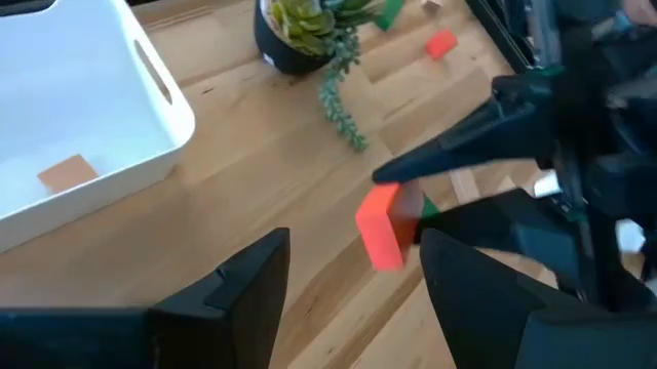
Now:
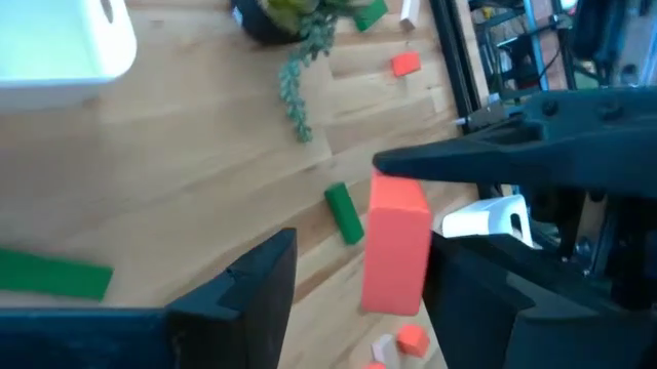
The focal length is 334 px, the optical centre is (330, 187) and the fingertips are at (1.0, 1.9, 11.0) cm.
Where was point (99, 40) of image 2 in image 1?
[166, 120]
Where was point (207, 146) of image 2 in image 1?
[275, 181]
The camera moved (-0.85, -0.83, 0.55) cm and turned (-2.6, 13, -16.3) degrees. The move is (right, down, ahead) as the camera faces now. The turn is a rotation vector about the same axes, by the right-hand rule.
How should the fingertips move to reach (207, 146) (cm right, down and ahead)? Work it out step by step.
Same point in image 1: (275, 181)
Lens distortion: small
Without the rotation = (275, 181) rotated by (2.6, -13, 16.3) degrees = (200, 138)
Shift in y = 138 - 146 = -8 px, too small to triangulate
Depth by eye ≈ 30.7 cm
Right of the camera = (x - centre x) × depth / focal length = (207 - 330) × 30.7 / 334 = -11.3 cm
Down from the camera = (y - centre y) × depth / focal length = (146 - 187) × 30.7 / 334 = -3.8 cm
Offset = (right, down, depth) - fingertips = (-11.3, -3.8, 30.7) - (1.0, 1.9, 11.0) = (-12.3, -5.7, 19.7) cm
Is that point where the fingertips would close? no
